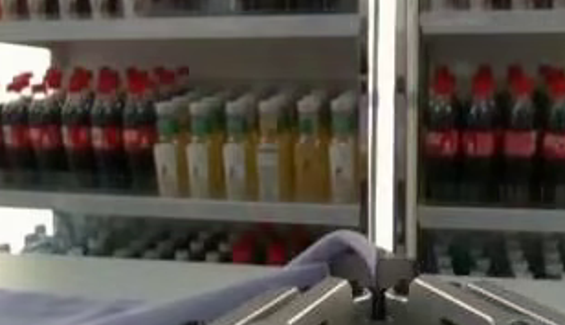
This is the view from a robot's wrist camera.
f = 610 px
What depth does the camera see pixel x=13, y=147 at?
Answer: 137.1 cm
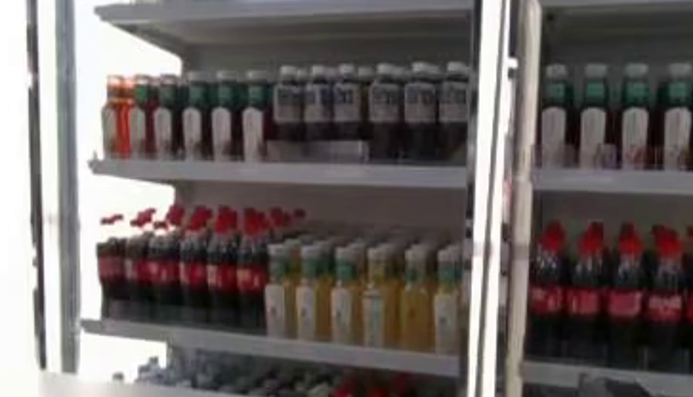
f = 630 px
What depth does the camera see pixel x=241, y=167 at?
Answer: 136.5 cm
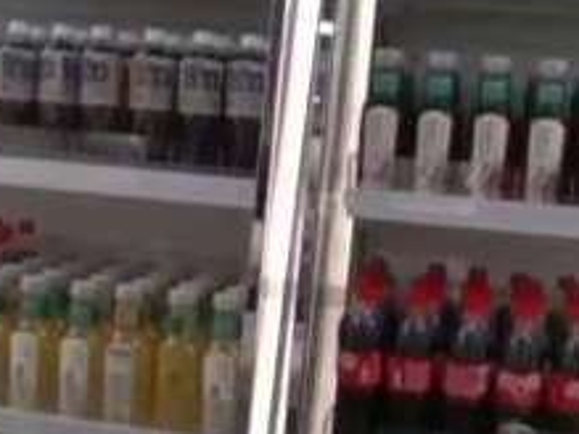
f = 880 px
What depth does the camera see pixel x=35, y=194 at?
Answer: 160.9 cm
